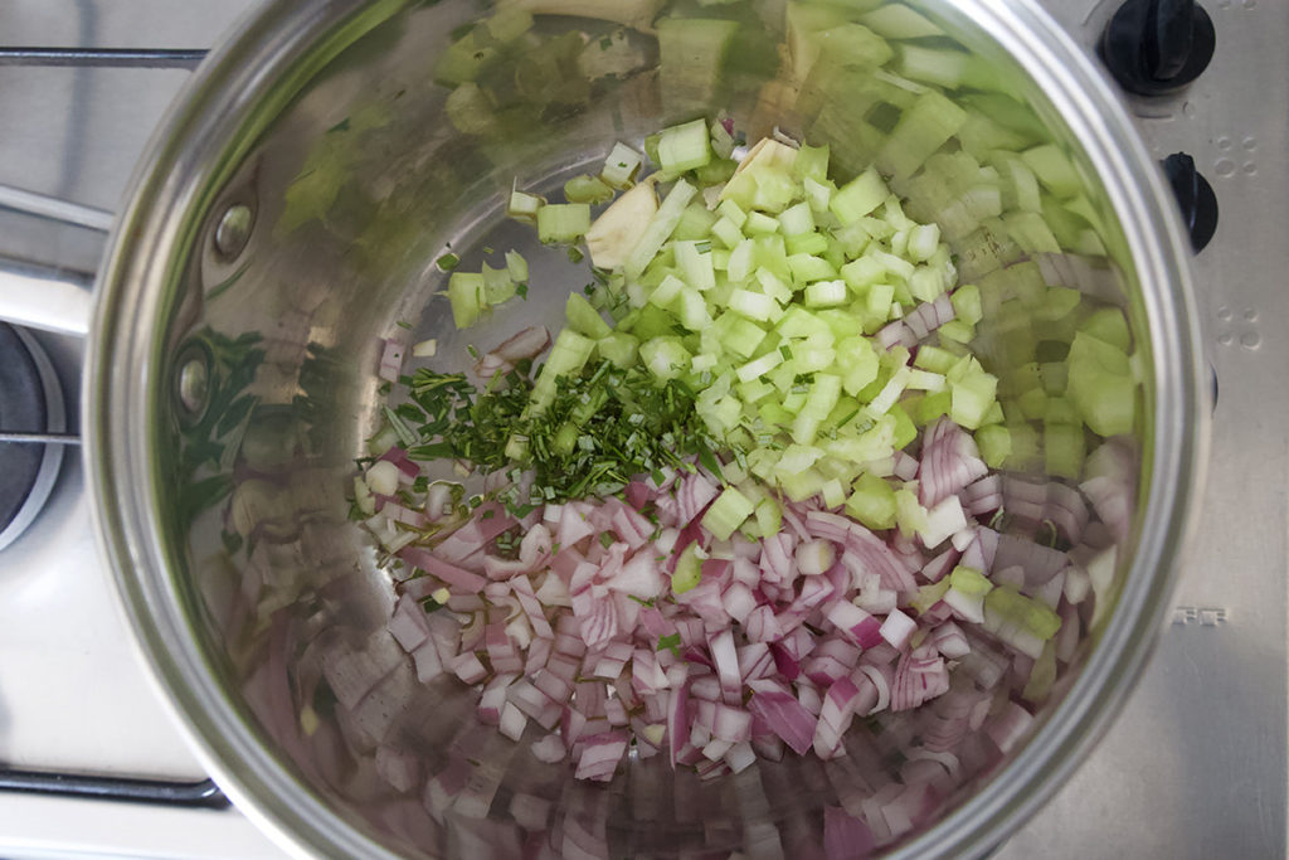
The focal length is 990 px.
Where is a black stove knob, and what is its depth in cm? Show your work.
Pixel: (1192, 199)
Opposite edges: (1176, 152), (1209, 243)
Size in pixels = √((1209 - 1176)² + (243 - 152)²) = 97 px
Actual size ≈ 3.0 cm
Distance = focal length · actual size / size in pixels = 990 · 3.0 / 97 = 30.6 cm
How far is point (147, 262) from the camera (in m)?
0.263
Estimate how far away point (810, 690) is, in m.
0.332
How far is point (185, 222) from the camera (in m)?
0.266
